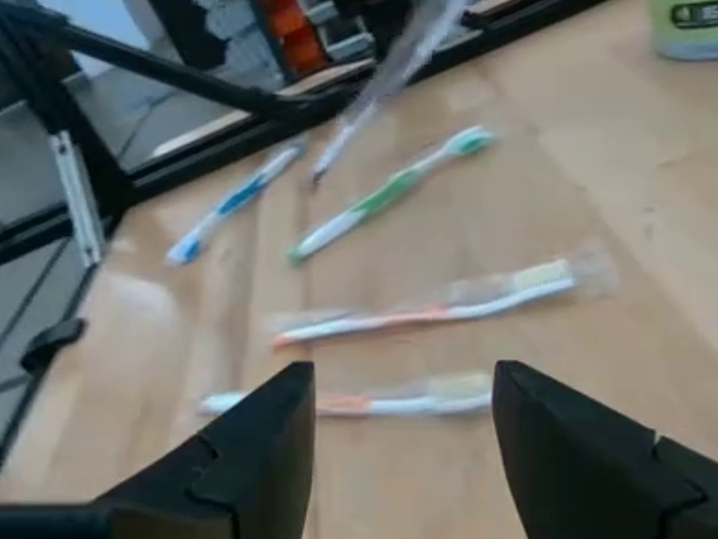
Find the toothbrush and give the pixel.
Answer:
(388,67)

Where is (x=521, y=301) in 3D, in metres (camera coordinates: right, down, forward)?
(0.087, 0.017, 0.322)

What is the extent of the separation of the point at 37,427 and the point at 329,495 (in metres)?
0.254

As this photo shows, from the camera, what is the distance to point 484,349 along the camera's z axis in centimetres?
30.8

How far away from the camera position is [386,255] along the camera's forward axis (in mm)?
409

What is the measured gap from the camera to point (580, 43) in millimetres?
560

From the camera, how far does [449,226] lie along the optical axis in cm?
40.8

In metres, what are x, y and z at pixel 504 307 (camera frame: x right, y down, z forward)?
(0.078, 0.020, 0.323)

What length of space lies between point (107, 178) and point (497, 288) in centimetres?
50.5

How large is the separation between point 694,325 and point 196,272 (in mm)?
369

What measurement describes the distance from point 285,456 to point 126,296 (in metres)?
0.481

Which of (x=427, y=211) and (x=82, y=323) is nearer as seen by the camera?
(x=427, y=211)

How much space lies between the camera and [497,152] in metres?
0.461

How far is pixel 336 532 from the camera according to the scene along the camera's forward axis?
257 millimetres

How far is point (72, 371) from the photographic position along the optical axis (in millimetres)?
451

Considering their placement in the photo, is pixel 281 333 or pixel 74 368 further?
pixel 74 368

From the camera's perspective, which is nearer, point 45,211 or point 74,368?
point 74,368

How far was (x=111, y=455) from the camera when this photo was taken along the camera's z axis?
14.00 inches
